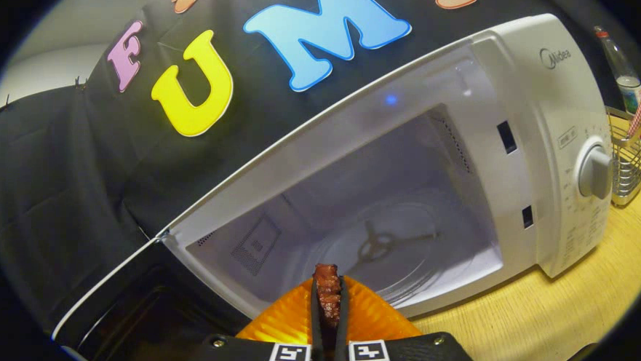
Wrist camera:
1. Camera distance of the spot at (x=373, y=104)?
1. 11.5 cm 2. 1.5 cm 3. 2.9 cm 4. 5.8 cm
1
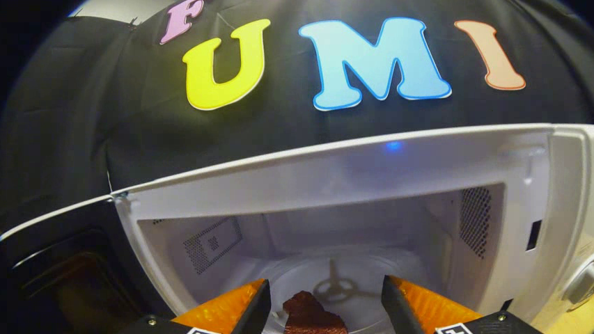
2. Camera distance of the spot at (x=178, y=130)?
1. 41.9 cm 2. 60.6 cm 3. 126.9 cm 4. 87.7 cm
2
